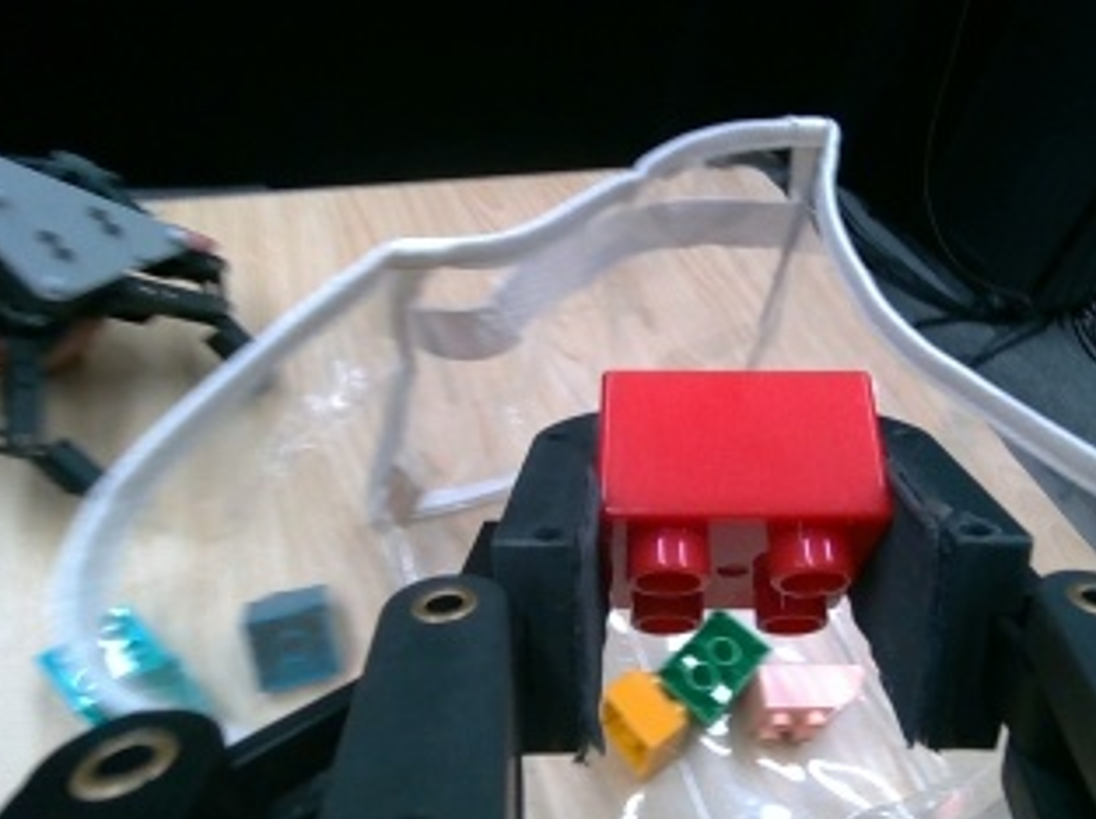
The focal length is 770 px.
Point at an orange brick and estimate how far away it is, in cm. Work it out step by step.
Pixel: (646, 722)
Endpoints: (611, 687), (672, 755)
Apparent span = √((672 − 611)² + (755 − 687)²) = 91 px
Actual span ≈ 3.6 cm
Depth = focal length × actual span / apparent span = 770 × 3.6 / 91 = 30.5 cm
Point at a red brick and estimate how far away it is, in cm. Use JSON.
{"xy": [744, 463], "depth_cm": 8.8}
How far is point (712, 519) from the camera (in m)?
0.09
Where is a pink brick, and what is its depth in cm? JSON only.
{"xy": [807, 694], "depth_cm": 32.1}
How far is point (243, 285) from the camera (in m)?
0.46
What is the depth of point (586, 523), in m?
0.08
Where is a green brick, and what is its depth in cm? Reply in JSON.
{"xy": [712, 666], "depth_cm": 33.0}
